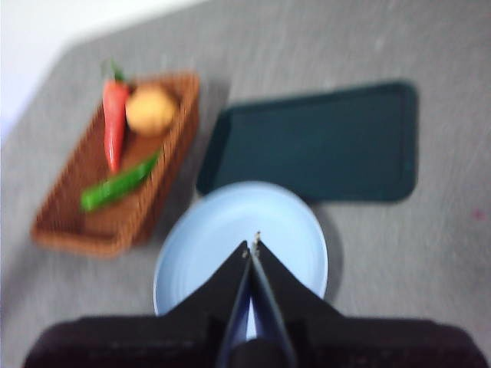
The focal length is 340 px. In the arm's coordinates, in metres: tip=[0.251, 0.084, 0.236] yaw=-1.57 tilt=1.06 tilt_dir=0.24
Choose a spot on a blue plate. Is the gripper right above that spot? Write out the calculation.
Blue plate: at (199, 261)
Going straight down, the gripper lands at: (350, 358)
Error right in the picture: about -0.160 m
Error up in the picture: about 0.116 m
Picture right, in the arm's axes = (cos(yaw), sin(yaw)) = (cos(-1.57), sin(-1.57)) = (0.001, -1.000)
Picture up, in the arm's axes = (-sin(yaw), cos(yaw)) = (1.000, 0.001)
Move = error right * picture right + error up * picture up = -0.160 * (0.001, -1.000) + 0.116 * (1.000, 0.001) = (0.116, 0.160) m
New position = tip + move = (0.251, 0.084) + (0.116, 0.160) = (0.367, 0.244) m
Length of the move = sqrt(0.116^2 + 0.160^2) = 0.198 m
Lined up (within 0.02 m)? 0.198 >= 0.02, so no
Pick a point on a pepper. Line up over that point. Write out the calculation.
Pepper: at (120, 185)
Going straight down, the gripper lands at: (350, 358)
Error right in the picture: about -0.278 m
Error up in the picture: about 0.234 m
Picture right, in the arm's axes = (cos(yaw), sin(yaw)) = (cos(-1.57), sin(-1.57)) = (0.001, -1.000)
Picture up, in the arm's axes = (-sin(yaw), cos(yaw)) = (1.000, 0.001)
Move = error right * picture right + error up * picture up = -0.278 * (0.001, -1.000) + 0.234 * (1.000, 0.001) = (0.234, 0.278) m
New position = tip + move = (0.251, 0.084) + (0.234, 0.278) = (0.485, 0.362) m
Length of the move = sqrt(0.234^2 + 0.278^2) = 0.363 m
Lined up before the move (within 0.02 m)? 0.363 >= 0.02, so no
